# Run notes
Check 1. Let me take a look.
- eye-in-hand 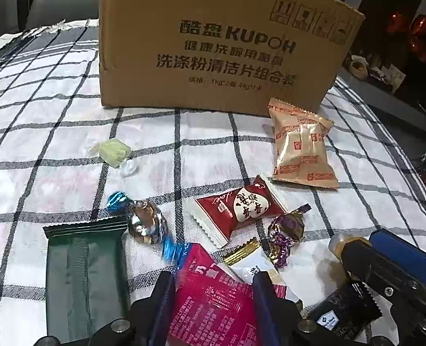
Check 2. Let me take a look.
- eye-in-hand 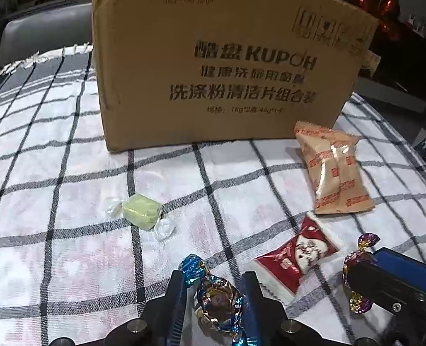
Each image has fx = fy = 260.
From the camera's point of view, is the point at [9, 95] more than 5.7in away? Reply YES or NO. YES.
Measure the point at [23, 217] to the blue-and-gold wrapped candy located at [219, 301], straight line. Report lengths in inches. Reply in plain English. About 6in apart.
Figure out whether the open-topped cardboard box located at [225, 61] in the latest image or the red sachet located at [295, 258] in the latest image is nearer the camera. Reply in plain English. That's the red sachet.
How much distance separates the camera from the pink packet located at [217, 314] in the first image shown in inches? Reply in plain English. Depth: 4in.
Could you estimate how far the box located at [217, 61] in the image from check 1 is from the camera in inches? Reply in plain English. The box located at [217, 61] in the image from check 1 sits about 8in away.
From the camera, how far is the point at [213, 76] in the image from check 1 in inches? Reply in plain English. The camera is 9in from the point at [213, 76] in the image from check 1.
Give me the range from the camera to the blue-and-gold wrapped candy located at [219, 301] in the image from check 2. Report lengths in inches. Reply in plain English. Looks like 4in.
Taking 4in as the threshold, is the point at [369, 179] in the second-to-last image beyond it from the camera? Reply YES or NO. YES.
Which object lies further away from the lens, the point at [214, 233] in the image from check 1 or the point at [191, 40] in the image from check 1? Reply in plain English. Probably the point at [191, 40] in the image from check 1.
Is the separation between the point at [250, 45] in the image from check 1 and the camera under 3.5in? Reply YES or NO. NO.
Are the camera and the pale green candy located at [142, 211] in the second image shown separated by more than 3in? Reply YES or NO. YES.
